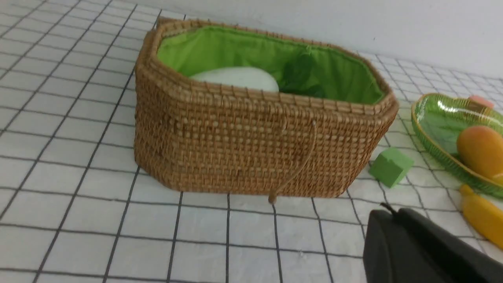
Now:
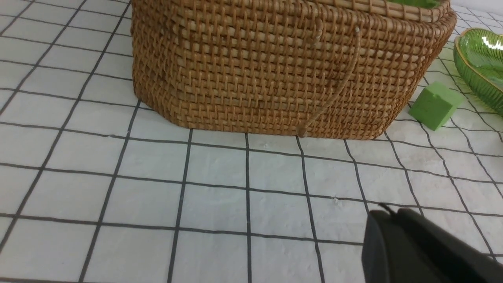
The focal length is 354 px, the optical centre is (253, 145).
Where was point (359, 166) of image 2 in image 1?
[322, 222]
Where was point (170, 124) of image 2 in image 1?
[164, 187]
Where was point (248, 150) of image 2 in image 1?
[229, 210]
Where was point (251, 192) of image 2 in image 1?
[230, 248]
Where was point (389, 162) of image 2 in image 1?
[348, 218]
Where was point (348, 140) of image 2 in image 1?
[315, 198]
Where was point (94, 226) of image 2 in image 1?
[101, 279]
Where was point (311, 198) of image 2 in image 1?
[280, 252]
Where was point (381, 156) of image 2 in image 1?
[342, 213]
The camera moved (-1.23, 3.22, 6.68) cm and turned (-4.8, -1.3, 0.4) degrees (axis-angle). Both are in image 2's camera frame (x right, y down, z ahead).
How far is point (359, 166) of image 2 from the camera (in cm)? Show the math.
In image 1: (322, 222)
Lens distortion: small
Corrected for the turn = (322, 222) rotated by (4.8, 1.3, -0.4) degrees = (330, 191)
Disparity in x = 330 − 359 = -29 px
Pixels from centre = 330 − 253 = 77 px
Depth = (focal length × move right − pixels from centre × move ahead) ÷ disparity = (354 × (-1.23) − 77 × 6.68) ÷ (-29) = (-435.42 − 514.36) ÷ (-29) = -949.78 ÷ (-29) = 32.8 cm
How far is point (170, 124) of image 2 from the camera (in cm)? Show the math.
In image 1: (164, 187)
Lens distortion: small
Corrected for the turn = (164, 187) rotated by (4.8, 1.3, -0.4) degrees = (173, 158)
Disparity in y = 158 − 124 = 34 px
Pixels from centre = 158 − 145 = 13 px
Depth = (focal length × move down − pixels from centre × move ahead) ÷ disparity = (354 × 3.22 − 13 × 6.68) ÷ 34 = (1139.88 − 86.84) ÷ 34 = 1053.04 ÷ 34 = 31.0 cm
